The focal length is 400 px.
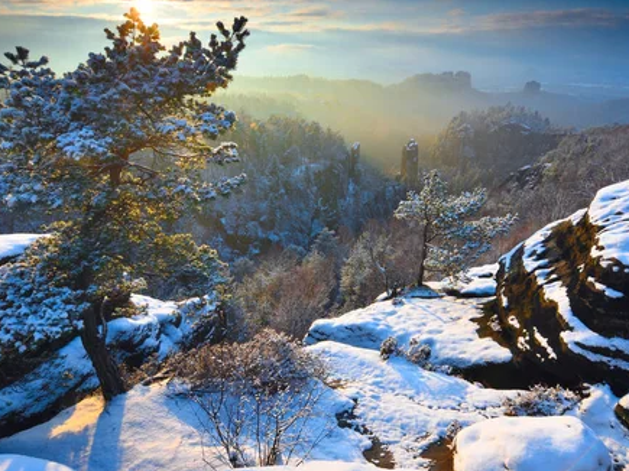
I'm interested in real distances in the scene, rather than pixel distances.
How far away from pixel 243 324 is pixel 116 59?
28404 millimetres

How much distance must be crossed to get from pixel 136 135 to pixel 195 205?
6.22 ft

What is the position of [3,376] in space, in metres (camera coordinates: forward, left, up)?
(11.59, 8.43, -3.84)

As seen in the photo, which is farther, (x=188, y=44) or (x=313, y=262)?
(x=313, y=262)

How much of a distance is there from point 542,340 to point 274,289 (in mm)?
37595

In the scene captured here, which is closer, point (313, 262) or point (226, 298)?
point (226, 298)

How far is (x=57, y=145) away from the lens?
24.9 feet

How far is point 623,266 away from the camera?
34.5 feet

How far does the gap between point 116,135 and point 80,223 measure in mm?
2768

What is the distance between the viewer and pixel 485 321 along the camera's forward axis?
1679 cm

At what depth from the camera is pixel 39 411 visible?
39.3 ft

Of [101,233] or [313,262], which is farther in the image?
[313,262]

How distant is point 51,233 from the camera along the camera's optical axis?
10.1 m

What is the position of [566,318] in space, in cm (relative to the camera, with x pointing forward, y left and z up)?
(1150, -760, -251)

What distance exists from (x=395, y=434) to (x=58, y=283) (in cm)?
870

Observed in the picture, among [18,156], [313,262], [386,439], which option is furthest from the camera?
[313,262]

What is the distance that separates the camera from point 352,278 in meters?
43.0

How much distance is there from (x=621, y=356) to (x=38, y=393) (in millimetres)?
16073

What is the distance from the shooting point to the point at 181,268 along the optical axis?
32.1ft

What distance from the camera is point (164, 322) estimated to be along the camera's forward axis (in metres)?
18.2

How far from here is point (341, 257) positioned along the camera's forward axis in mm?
63461

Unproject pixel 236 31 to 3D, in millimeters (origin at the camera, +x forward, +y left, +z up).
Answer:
(8370, 1609, 4286)

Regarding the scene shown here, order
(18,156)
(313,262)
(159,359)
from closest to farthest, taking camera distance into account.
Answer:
(18,156), (159,359), (313,262)
